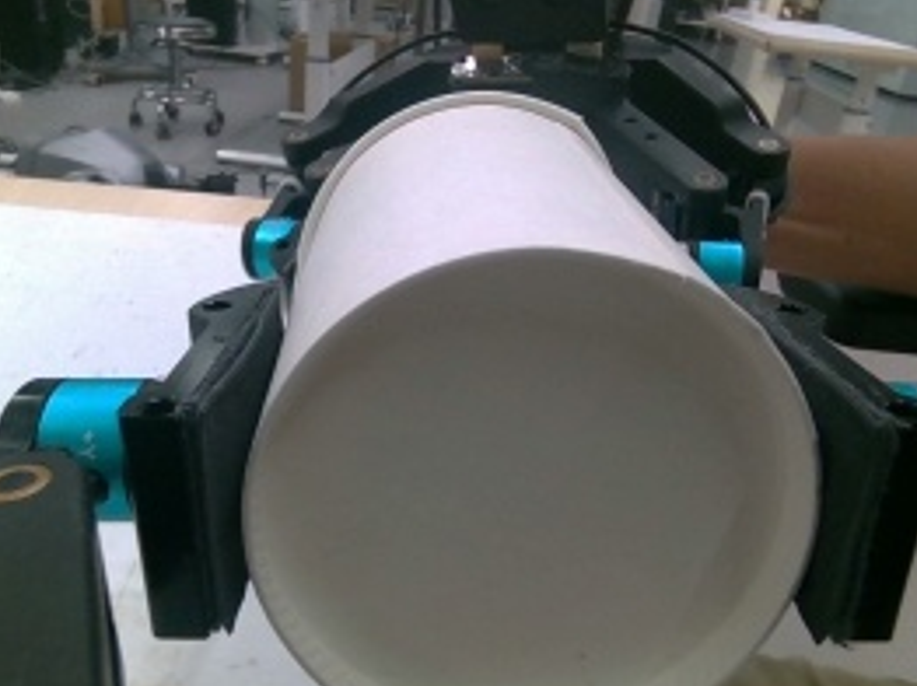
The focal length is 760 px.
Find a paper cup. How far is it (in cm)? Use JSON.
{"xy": [533, 477], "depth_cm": 7.5}
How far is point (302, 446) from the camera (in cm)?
7.5
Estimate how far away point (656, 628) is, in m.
0.080
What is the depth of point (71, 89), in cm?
366.8
